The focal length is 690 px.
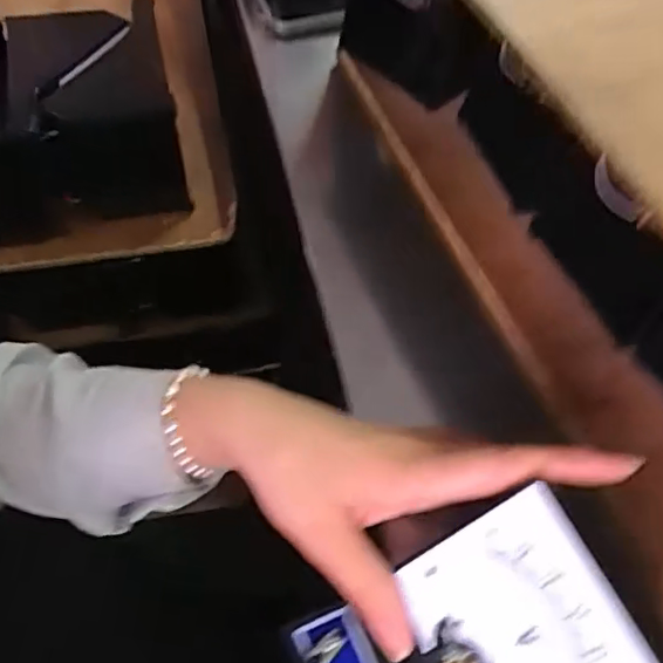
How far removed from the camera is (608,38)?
0.335m

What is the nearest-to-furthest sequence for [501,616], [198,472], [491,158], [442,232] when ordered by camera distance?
[501,616], [198,472], [442,232], [491,158]

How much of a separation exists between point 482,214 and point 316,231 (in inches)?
6.12

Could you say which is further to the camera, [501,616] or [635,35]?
[635,35]

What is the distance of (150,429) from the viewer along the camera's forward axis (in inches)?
13.01

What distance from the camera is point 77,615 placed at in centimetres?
45.4

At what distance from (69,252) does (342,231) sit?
21.2 cm

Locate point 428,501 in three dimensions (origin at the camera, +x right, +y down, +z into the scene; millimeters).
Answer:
(40, 71, 287)

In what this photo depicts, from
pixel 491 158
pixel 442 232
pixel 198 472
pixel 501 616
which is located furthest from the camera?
pixel 491 158

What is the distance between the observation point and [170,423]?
12.47 inches

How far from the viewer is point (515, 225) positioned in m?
0.438

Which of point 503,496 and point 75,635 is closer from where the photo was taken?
point 503,496

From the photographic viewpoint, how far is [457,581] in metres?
0.277

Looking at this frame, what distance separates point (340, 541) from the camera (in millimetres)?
290

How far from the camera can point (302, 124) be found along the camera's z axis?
53.4 cm

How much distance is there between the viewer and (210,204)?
0.535m

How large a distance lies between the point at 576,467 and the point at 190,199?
35.6cm

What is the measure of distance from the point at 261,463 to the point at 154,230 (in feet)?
0.911

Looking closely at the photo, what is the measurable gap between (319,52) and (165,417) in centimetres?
35.6

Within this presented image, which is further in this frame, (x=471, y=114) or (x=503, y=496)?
(x=471, y=114)

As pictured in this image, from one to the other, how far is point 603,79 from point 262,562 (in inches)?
14.15

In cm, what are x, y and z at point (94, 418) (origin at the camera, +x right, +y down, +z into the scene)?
(-11.7, 4.3, 33.4)

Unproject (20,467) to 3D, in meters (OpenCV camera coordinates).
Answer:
(-0.159, 0.070, 0.341)
